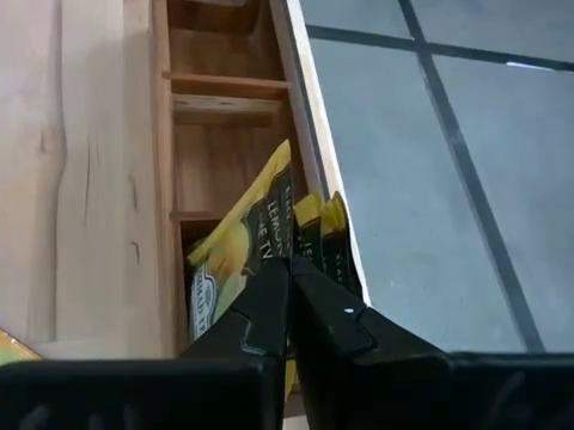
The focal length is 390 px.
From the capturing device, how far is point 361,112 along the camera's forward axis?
4.876 ft

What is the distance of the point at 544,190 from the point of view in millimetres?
1647

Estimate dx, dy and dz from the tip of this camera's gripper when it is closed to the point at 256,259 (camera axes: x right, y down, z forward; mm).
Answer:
(-12, -3, 19)

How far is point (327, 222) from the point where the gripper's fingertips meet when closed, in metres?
0.046

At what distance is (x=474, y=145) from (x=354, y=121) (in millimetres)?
531

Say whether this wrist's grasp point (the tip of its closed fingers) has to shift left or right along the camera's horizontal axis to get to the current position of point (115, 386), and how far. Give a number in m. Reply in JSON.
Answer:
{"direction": "left", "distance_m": 0.017}

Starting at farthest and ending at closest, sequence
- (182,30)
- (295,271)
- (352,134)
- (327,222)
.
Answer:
(352,134) > (182,30) > (327,222) > (295,271)

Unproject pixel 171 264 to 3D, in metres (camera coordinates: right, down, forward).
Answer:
(-0.048, 0.020, 0.158)

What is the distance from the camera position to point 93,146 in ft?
0.701

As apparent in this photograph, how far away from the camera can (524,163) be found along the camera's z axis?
1.674m

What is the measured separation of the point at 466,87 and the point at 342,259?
1.867m

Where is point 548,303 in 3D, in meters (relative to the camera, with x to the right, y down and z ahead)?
(0.904, 0.309, 1.419)

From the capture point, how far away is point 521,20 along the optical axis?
2129 millimetres

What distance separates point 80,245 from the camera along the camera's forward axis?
191 millimetres

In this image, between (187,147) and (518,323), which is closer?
(187,147)

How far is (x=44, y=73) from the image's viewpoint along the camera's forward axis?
0.721 feet

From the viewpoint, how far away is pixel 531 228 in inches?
60.58

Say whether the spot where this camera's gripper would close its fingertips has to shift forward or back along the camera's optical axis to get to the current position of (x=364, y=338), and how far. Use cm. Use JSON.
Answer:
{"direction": "back", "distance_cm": 4.5}

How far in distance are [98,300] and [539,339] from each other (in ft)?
5.020

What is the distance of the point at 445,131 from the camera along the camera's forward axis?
1593 mm

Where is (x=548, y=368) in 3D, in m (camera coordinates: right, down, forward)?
(0.024, 0.014, 0.037)

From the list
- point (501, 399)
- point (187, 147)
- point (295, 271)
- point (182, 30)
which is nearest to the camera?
point (501, 399)

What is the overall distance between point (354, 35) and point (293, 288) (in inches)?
69.48

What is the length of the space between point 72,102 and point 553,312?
163.5 cm

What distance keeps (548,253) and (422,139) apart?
24.67 inches

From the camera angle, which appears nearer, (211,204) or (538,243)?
(211,204)

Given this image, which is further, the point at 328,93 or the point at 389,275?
the point at 328,93
